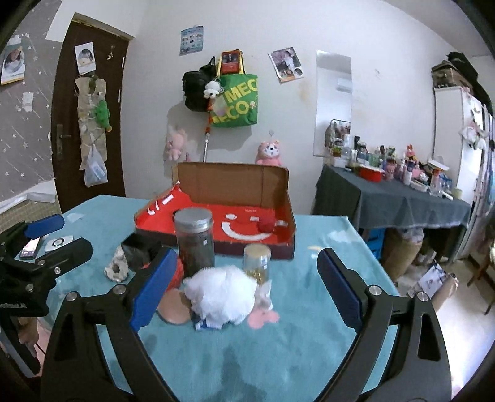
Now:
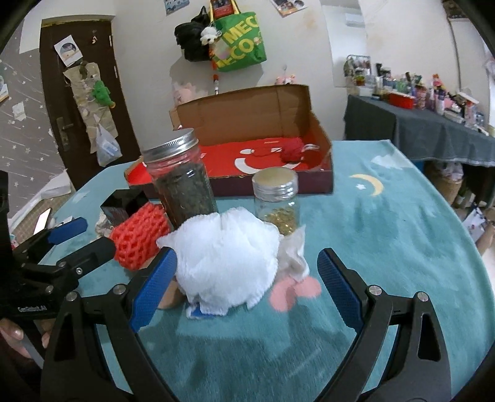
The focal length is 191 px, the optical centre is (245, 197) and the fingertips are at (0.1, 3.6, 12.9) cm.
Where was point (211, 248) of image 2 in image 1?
[221, 288]
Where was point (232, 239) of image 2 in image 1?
[232, 284]
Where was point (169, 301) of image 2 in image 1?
[184, 319]
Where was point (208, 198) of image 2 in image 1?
[212, 257]
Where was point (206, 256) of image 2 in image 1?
[218, 292]
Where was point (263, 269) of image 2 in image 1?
[247, 302]
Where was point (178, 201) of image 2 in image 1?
[194, 257]
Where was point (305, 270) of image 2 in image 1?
[270, 306]
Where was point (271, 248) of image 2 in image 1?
[252, 291]
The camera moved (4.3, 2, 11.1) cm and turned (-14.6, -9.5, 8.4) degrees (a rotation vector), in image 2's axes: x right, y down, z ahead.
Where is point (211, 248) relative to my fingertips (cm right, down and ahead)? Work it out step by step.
In image 1: (221, 288)
Lens distortion: small
Without the rotation = (221, 288) rotated by (14.6, 9.5, -8.4) degrees = (263, 234)
Parallax in x = 263 - 211 = 52 px
Pixels from centre = 263 - 245 = 18 px
Depth = (focal length × move right - pixels from centre × move ahead) / parallax = (191 × 4.3 - 18 × 11.1) / 52 = (821.3 - 199.8) / 52 = 621.5 / 52 = 12.0 cm
Right of the camera ≈ -2.3 cm
Down from the camera ≈ 3.3 cm
Offset = (right, down, depth) - fingertips = (-2.3, 3.3, 12.0) - (0.1, 3.6, 12.9) = (-2.4, -0.3, -0.9) cm
If I closed now, would that point be between the fingertips? maybe
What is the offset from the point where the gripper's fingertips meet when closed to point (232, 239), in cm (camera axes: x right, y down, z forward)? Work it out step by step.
In image 1: (232, 284)
Lens distortion: small
Without the rotation = (232, 284) rotated by (14.6, 9.5, -8.4) degrees = (272, 229)
Parallax in x = 272 - 232 = 40 px
Pixels from centre = 272 - 245 = 27 px
Depth = (focal length × move right - pixels from centre × move ahead) / parallax = (191 × 4.3 - 27 × 11.1) / 40 = (821.3 - 299.7) / 40 = 521.6 / 40 = 13.0 cm
Right of the camera = (x - centre x) × depth / focal length = (232 - 245) × 13.0 / 191 = -0.9 cm
Down from the camera = (y - centre y) × depth / focal length = (239 - 197) × 13.0 / 191 = 2.9 cm
Offset = (right, down, depth) - fingertips = (-0.9, 2.9, 13.0) - (0.1, 3.6, 12.9) = (-1.0, -0.7, 0.1) cm
If I closed now, would that point be between the fingertips? yes
